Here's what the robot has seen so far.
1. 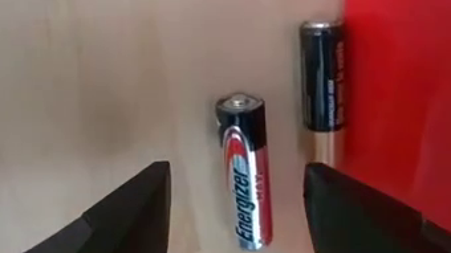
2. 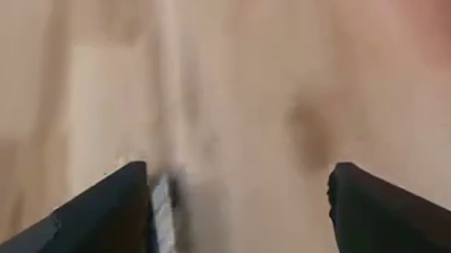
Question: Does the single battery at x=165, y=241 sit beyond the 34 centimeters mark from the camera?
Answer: No.

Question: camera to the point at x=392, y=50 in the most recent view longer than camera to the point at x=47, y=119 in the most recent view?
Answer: Yes.

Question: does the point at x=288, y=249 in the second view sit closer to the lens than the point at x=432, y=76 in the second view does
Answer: Yes.

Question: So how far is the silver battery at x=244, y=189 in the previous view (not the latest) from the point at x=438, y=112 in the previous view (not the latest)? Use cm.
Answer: About 6.0 centimeters.

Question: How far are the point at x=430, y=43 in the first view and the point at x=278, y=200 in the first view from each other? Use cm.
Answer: Straight line: 8.5 centimeters.

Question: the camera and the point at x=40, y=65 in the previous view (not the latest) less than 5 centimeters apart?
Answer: No.

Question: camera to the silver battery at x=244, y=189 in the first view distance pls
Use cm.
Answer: 13.8 centimeters from the camera.

